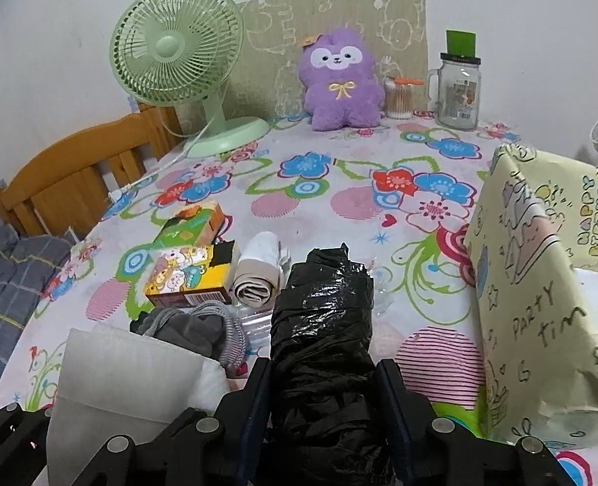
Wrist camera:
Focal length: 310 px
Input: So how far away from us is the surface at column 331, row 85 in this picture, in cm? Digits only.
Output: 46.8
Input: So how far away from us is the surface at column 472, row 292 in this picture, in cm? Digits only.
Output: 18.8
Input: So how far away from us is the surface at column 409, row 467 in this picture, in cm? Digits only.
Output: 5.5
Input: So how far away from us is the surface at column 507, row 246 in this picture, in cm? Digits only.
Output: 12.0
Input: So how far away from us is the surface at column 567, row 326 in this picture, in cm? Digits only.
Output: 6.3
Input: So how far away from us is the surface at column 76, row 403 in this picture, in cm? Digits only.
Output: 8.3
